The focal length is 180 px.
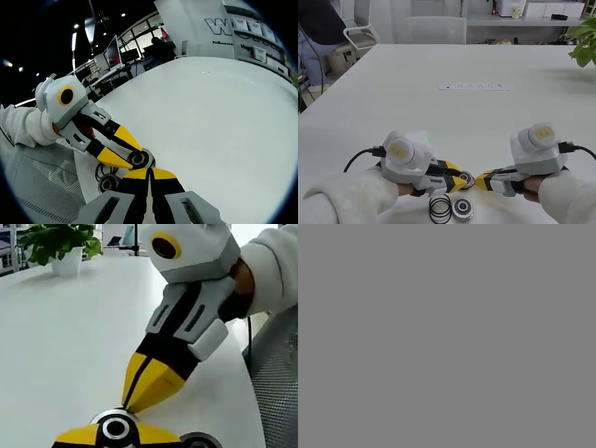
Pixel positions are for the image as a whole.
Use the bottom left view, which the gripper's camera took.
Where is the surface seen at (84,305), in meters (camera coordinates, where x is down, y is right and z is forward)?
(-0.070, -0.144, 0.392)

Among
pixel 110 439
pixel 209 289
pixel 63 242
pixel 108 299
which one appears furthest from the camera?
pixel 63 242

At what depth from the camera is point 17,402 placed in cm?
14.2

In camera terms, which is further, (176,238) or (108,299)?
(108,299)

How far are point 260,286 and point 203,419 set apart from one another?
157 millimetres

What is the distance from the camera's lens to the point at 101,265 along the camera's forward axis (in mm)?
1046

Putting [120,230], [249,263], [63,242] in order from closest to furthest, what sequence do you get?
[249,263] → [63,242] → [120,230]

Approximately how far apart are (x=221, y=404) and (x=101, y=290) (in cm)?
44.8

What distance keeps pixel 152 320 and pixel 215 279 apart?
70mm

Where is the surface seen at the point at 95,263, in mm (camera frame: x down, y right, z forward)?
(-487, -345, 1128)

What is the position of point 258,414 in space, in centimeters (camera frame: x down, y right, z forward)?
(8.2, 12.1, 16.1)

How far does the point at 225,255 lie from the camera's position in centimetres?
12.6

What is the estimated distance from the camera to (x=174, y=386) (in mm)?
134

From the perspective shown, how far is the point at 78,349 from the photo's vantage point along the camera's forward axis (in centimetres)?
23.8

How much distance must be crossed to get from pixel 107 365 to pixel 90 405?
0.064 m

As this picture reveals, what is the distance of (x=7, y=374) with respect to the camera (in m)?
0.174

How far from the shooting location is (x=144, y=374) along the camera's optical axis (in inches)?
5.46

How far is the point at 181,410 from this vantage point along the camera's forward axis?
6.55 inches

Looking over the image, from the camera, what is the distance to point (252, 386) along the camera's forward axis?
20.1 centimetres

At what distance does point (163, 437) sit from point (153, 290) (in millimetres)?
489

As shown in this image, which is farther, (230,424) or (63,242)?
(63,242)

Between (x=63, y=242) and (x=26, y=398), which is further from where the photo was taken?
(x=63, y=242)

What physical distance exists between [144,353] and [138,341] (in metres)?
0.124
